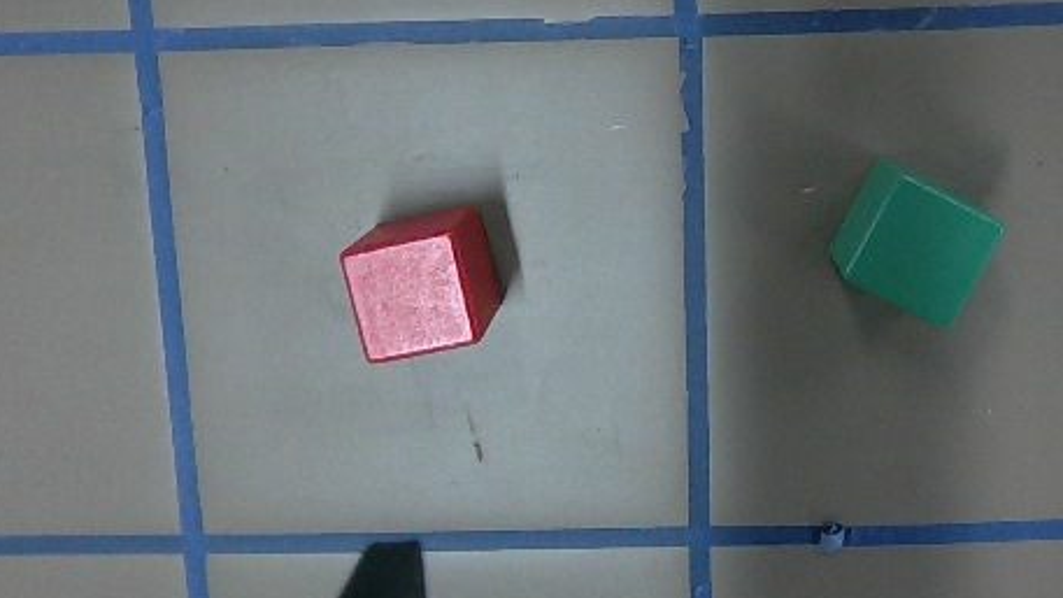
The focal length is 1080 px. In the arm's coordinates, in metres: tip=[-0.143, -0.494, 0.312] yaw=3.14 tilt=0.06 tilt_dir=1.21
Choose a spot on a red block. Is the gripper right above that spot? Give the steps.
Red block: at (419, 282)
Spot straight below the gripper: (705, 183)
Gap right in the image: about -0.117 m
Gap up in the image: about -0.031 m
Image right, in the arm's axes = (cos(yaw), sin(yaw)) = (cos(3.14), sin(3.14)) = (-1.000, 0.002)
Image up, in the arm's axes = (-sin(yaw), cos(yaw)) = (-0.002, -1.000)
Move = gap right * image right + gap up * image up = -0.117 * (-1.000, 0.002) + (-0.031) * (-0.002, -1.000) = (0.117, 0.031) m
Goal = tip + move = (-0.143, -0.494) + (0.117, 0.031) = (-0.026, -0.463) m
Length of the move = sqrt(0.117^2 + 0.031^2) = 0.121 m
Lined up (within 0.02 m)? 0.121 >= 0.02, so no
